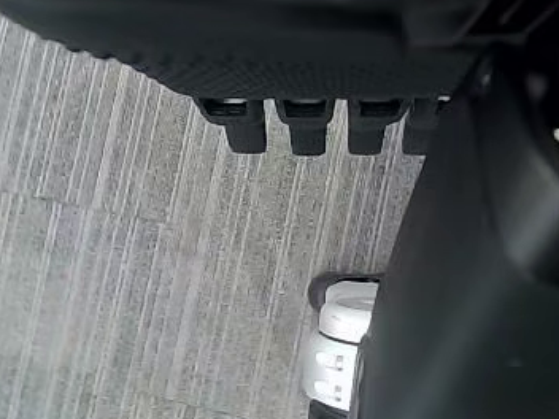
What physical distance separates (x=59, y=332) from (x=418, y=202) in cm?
73.0

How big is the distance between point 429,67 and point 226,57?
2.7cm

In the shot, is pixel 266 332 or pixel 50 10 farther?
pixel 266 332

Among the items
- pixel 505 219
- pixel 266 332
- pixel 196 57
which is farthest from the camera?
pixel 266 332

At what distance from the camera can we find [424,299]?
0.199ft

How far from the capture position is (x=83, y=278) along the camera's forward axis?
0.696m

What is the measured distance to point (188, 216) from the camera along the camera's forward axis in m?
0.679

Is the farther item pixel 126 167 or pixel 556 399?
pixel 126 167

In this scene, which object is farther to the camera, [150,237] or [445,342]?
[150,237]

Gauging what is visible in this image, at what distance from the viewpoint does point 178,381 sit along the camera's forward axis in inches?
25.67

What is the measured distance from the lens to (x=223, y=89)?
80 mm

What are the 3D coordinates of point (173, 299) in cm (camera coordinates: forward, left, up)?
(66.8, 14.5, -12.5)

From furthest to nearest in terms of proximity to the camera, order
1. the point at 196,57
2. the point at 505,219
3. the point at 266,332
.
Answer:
1. the point at 266,332
2. the point at 196,57
3. the point at 505,219

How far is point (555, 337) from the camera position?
49 millimetres

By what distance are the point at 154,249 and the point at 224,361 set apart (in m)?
0.183

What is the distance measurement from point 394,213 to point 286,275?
6.64 inches

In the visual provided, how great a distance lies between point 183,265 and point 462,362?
637mm

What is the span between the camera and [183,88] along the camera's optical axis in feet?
0.268

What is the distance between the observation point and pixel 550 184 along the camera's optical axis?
4.4 centimetres

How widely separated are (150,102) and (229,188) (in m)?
0.172

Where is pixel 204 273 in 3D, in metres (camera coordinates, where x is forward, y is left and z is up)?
(0.665, 0.103, -0.089)

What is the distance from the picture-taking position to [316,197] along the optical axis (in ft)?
2.130

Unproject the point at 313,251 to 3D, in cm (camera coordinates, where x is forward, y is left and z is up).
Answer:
(64.0, -4.7, -5.7)
